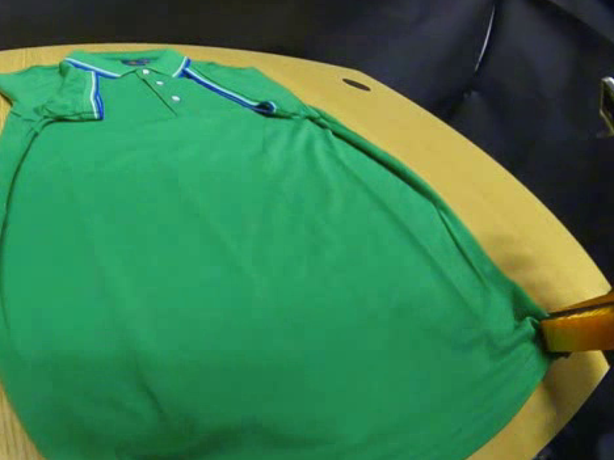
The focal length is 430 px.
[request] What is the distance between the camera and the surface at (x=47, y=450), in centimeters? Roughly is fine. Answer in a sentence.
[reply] The range from the camera to the surface at (x=47, y=450) is 11 centimeters.
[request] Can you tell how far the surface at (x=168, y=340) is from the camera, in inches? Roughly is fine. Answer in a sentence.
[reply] Measured from the camera, the surface at (x=168, y=340) is 7 inches away.
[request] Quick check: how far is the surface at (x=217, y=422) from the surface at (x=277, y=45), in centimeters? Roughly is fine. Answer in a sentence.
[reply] Taking depth into account, the surface at (x=217, y=422) and the surface at (x=277, y=45) are 77 centimeters apart.
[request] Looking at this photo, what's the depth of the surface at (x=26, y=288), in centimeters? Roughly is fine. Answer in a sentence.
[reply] Measured from the camera, the surface at (x=26, y=288) is 16 centimeters away.
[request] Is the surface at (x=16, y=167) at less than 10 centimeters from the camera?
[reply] nope
